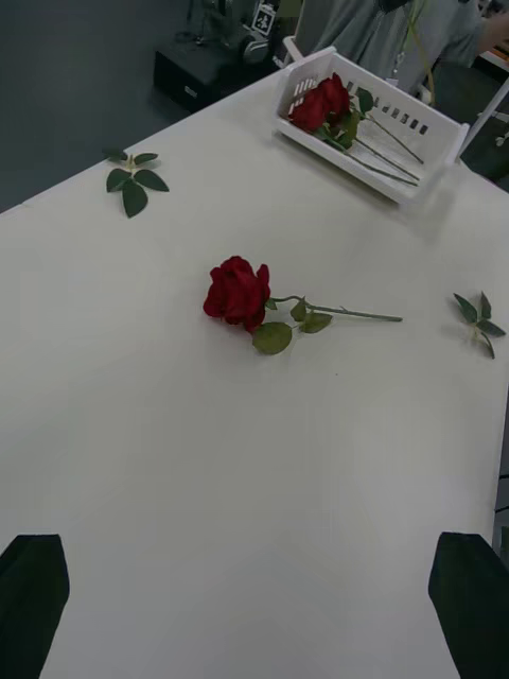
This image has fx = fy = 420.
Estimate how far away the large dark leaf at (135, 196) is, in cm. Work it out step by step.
Real size ≈ 3.6 cm
Edge pixels: (123, 199), (147, 195)
Size in the image = √((147 − 123)² + (199 − 195)²) = 24 px
Distance from the camera = focal length × real size ÷ size in the image = 420 × 3.6 ÷ 24 = 63.0 cm
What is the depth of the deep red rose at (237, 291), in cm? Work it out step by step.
Real size ≈ 8.0 cm
Edge pixels: (228, 323), (247, 262)
Size in the image = √((247 − 228)² + (323 − 262)²) = 64 px
Distance from the camera = focal length × real size ÷ size in the image = 420 × 8.0 ÷ 64 = 52.5 cm
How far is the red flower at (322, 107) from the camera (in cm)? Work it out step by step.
Real size ≈ 11.6 cm
Edge pixels: (302, 128), (343, 87)
Size in the image = √((343 − 302)² + (128 − 87)²) = 58 px
Distance from the camera = focal length × real size ÷ size in the image = 420 × 11.6 ÷ 58 = 84.0 cm
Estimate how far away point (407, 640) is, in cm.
38.9
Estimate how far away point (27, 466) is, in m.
0.379
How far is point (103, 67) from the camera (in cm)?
231.4
